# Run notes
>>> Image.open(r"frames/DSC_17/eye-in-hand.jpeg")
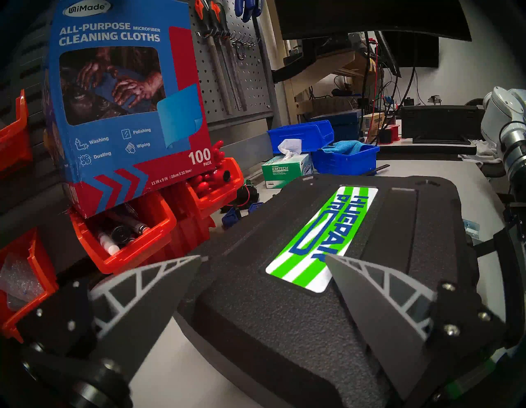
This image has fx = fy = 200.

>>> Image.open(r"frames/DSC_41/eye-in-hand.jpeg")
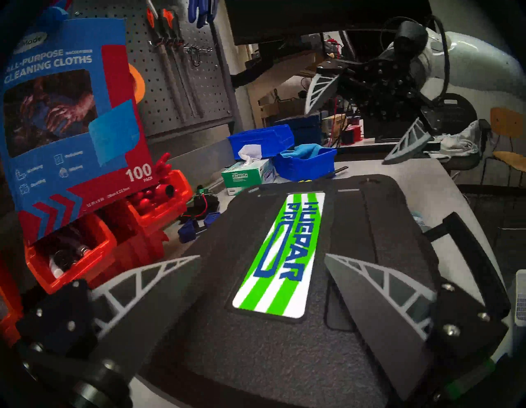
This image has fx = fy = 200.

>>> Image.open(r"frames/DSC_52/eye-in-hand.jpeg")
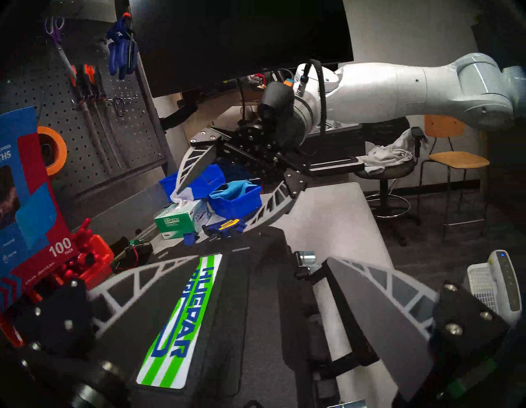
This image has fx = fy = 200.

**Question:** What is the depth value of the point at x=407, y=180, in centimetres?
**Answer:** 209.6 cm.

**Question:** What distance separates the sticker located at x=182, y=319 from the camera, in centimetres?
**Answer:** 17.1 cm.

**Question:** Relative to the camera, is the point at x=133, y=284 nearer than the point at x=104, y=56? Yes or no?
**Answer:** Yes.

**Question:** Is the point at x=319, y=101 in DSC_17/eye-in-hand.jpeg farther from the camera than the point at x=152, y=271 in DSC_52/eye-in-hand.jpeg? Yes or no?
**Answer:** Yes.

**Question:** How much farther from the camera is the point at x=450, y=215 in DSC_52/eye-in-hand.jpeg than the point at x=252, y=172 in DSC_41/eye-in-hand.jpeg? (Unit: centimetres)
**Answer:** 108.8 cm.

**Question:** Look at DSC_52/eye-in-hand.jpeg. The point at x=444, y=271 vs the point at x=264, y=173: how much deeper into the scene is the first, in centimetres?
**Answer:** 90.1 cm.

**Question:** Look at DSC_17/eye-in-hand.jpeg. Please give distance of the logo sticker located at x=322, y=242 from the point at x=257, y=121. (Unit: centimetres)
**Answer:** 72.2 cm.

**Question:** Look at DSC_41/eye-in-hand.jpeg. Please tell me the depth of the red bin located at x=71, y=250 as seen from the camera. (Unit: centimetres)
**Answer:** 20.5 cm.

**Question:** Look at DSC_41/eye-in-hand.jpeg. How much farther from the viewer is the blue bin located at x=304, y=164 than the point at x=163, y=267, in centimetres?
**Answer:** 42.6 cm.

